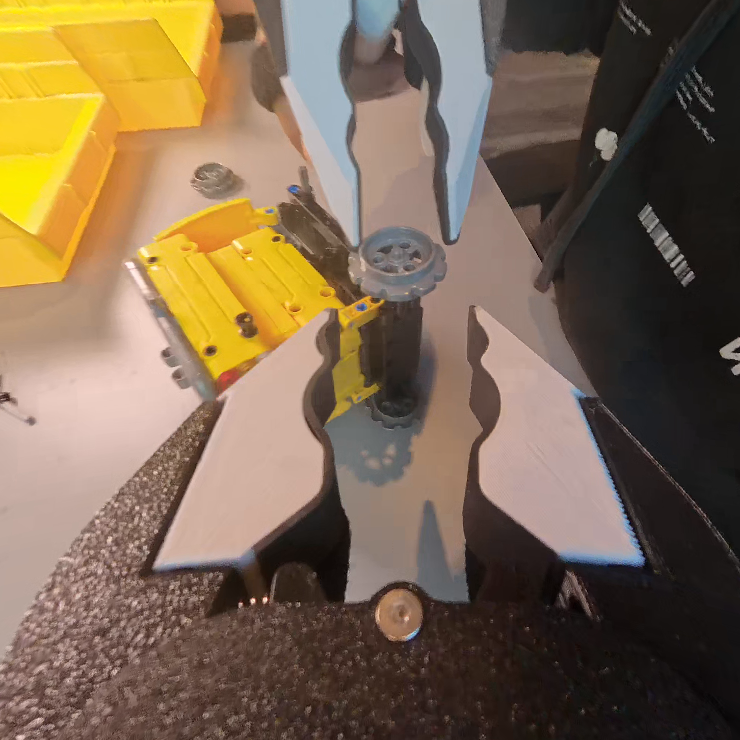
From where the picture was taken, the point at (446, 125) is about 15.4cm away.
In the comparison between the point at (27, 290) and the point at (59, 103), the closer to the camera is the point at (27, 290).
The distance from the camera to the point at (554, 185) exceeds that to the point at (475, 124) by 31.9cm.
A string stretched from the point at (554, 185) to the point at (446, 125) would measure 39.9cm.
